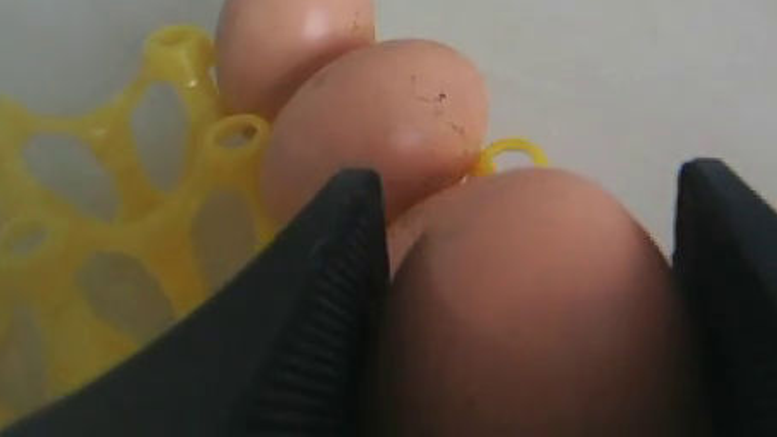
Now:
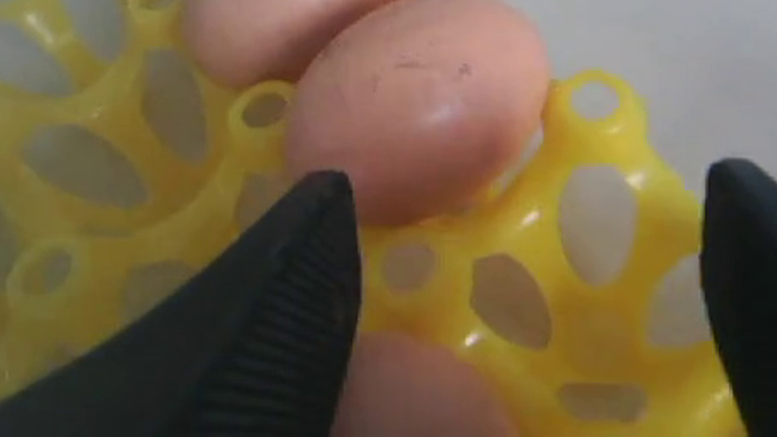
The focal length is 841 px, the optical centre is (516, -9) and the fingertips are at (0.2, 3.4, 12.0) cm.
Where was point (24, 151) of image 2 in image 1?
[74, 272]
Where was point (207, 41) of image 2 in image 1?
[283, 190]
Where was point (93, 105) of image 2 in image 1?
[144, 237]
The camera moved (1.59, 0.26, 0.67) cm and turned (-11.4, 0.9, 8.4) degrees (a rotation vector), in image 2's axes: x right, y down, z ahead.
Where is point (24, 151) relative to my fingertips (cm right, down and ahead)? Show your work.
Same point in image 1: (74, 272)
Lens distortion: small
Corrected for the turn = (74, 272) rotated by (11.4, -0.9, -8.4) degrees = (112, 156)
Shift in x = 112 - 24 = 88 px
Pixels from centre = 112 - 516 = -404 px
Depth = (focal length · move right - pixels from centre · move ahead) / shift = (841 · 1.59 - (-404) · 0.67) / 88 = (1337.19 - (-270.68)) / 88 = 1607.87 / 88 = 18.3 cm
Right of the camera = (x - centre x) · depth / focal length = (24 - 516) · 18.3 / 841 = -10.7 cm
Down from the camera = (y - centre y) · depth / focal length = (151 - (-9)) · 18.3 / 841 = 3.5 cm
Offset = (right, down, depth) - fingertips = (-10.7, 3.5, 18.3) - (0.2, 3.4, 12.0) = (-10.9, 0.1, 6.3) cm
Would the fingertips close on that exact spot? no
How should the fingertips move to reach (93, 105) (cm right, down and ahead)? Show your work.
Same point in image 1: (144, 237)
Lens distortion: small
Corrected for the turn = (144, 237) rotated by (11.4, -0.9, -8.4) degrees = (171, 115)
Shift in x = 171 - 93 = 78 px
Pixels from centre = 171 - 516 = -345 px
Depth = (focal length · move right - pixels from centre · move ahead) / shift = (841 · 1.59 - (-345) · 0.67) / 78 = (1337.19 - (-231.15)) / 78 = 1568.34 / 78 = 20.1 cm
Right of the camera = (x - centre x) · depth / focal length = (93 - 516) · 20.1 / 841 = -10.1 cm
Down from the camera = (y - centre y) · depth / focal length = (105 - (-9)) · 20.1 / 841 = 2.7 cm
Offset = (right, down, depth) - fingertips = (-10.1, 2.7, 20.1) - (0.2, 3.4, 12.0) = (-10.3, -0.7, 8.1) cm
Would the fingertips close on that exact spot? no
